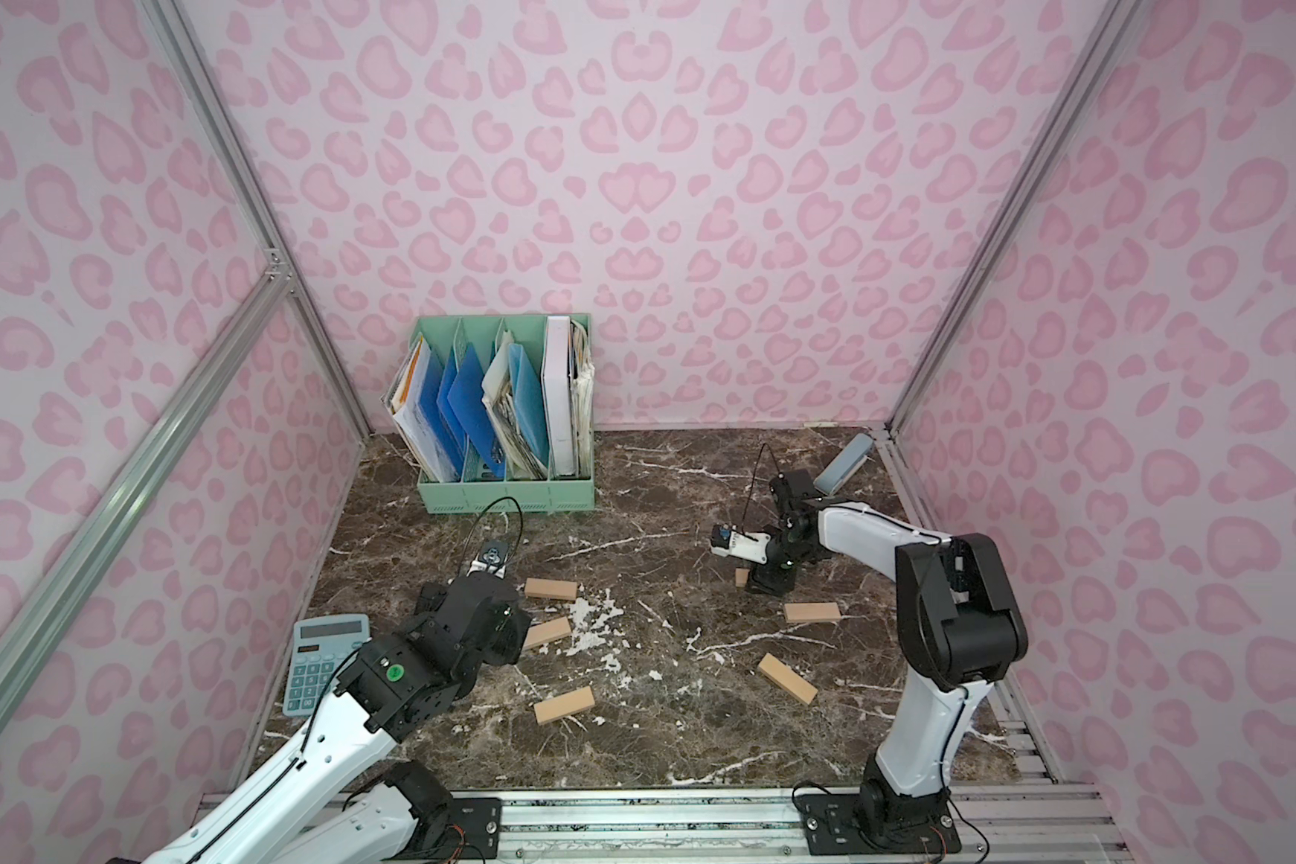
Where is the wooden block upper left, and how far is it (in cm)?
(556, 589), 98.6 cm
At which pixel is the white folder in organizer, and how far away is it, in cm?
(558, 390), 96.1 cm
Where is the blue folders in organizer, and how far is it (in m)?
(458, 411), 1.008 m
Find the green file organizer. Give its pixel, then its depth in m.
(488, 413), 0.973 m
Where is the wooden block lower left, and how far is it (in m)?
(580, 700), 0.858 m
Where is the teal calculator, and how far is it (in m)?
(313, 638), 0.903 m
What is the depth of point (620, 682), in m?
0.88
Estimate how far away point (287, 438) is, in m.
1.00
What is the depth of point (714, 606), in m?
0.96
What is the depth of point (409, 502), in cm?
111.6
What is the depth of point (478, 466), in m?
1.16
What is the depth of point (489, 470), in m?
1.14
